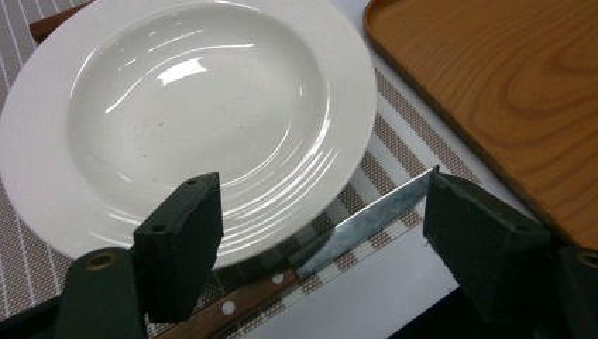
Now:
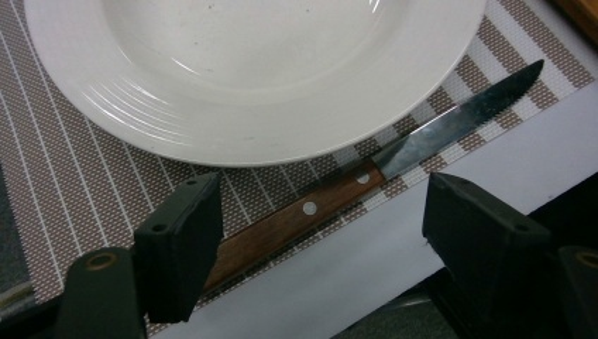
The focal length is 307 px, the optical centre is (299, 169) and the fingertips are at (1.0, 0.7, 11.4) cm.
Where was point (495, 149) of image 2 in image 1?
[401, 245]
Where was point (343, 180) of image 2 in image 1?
[261, 280]
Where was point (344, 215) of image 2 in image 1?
[264, 311]
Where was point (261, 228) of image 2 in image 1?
[184, 328]
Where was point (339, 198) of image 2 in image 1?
[256, 297]
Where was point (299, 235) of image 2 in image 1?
[220, 332]
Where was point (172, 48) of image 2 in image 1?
[124, 160]
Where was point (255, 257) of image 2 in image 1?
out of view
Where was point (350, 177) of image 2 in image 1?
[267, 277]
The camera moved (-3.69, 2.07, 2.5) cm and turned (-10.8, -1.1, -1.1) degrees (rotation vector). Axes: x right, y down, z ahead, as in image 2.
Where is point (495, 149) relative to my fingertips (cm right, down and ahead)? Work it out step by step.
In image 1: (401, 245)
Lens distortion: small
Without the rotation = (401, 245) rotated by (10.8, 1.1, 1.1) degrees = (404, 188)
Disparity in x = 404 - 495 = -91 px
Pixels from centre = 404 - 299 = 105 px
Depth = (focal length * move right - pixels from centre * move ahead) / disparity = (307 * (-3.69) - 105 * 2.5) / (-91) = (-1132.83 - 262.5) / (-91) = -1395.33 / (-91) = 15.3 cm
Right of the camera = (x - centre x) * depth / focal length = (495 - 299) * 15.3 / 307 = 9.8 cm
Down from the camera = (y - centre y) * depth / focal length = (149 - 169) * 15.3 / 307 = -1.0 cm
From the fingertips = (right, down, depth) - fingertips = (9.8, -1.0, 15.3) - (1.0, 0.7, 11.4) = (8.8, -1.7, 3.9) cm
Between the fingers? no
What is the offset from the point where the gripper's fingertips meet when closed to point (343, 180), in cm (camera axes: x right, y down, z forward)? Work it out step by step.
In image 1: (261, 280)
Lens distortion: small
Without the rotation = (261, 280) rotated by (10.8, 1.1, 1.1) degrees = (267, 217)
Disparity in x = 267 - 343 = -76 px
Pixels from centre = 267 - 299 = -32 px
Depth = (focal length * move right - pixels from centre * move ahead) / disparity = (307 * (-3.69) - (-32) * 2.5) / (-76) = (-1132.83 - (-80)) / (-76) = -1052.83 / (-76) = 13.9 cm
Right of the camera = (x - centre x) * depth / focal length = (343 - 299) * 13.9 / 307 = 2.0 cm
Down from the camera = (y - centre y) * depth / focal length = (180 - 169) * 13.9 / 307 = 0.5 cm
From the fingertips = (right, down, depth) - fingertips = (2.0, 0.5, 13.9) - (1.0, 0.7, 11.4) = (1.0, -0.2, 2.5) cm
Between the fingers? no
